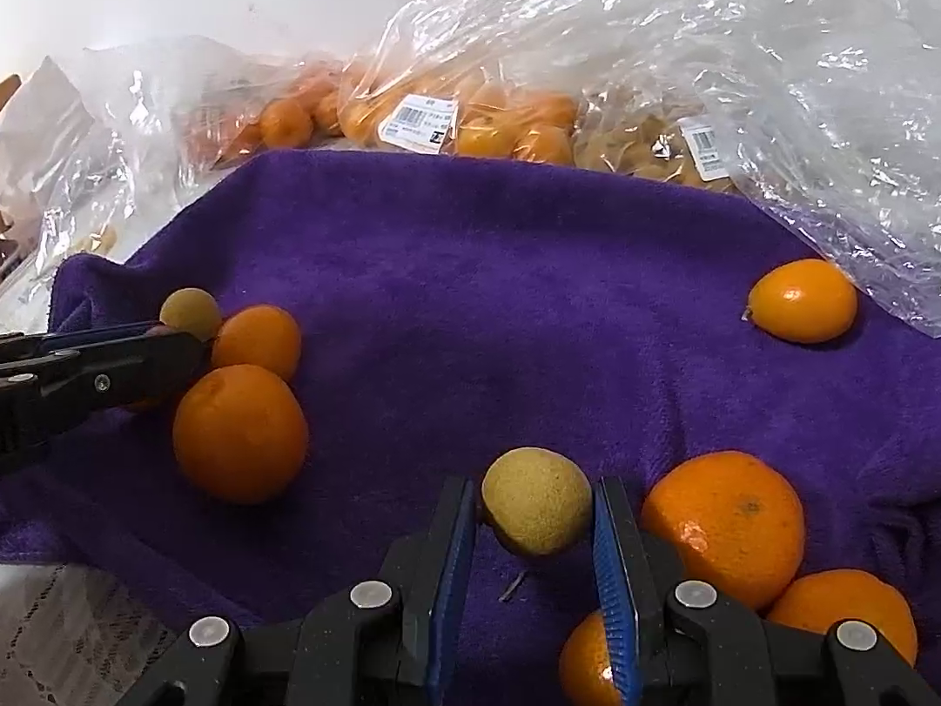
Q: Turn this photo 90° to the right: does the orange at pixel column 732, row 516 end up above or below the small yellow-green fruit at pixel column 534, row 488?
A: Below.
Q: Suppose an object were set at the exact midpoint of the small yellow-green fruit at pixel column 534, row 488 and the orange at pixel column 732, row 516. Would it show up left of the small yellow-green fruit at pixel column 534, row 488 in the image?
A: No.
